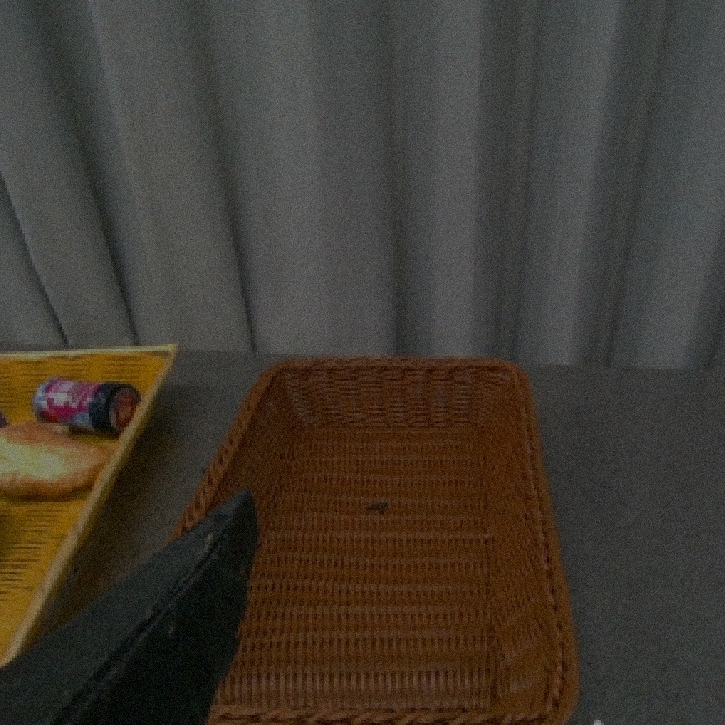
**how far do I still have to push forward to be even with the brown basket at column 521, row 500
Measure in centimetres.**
24.7 cm

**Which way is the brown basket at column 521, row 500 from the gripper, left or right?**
right

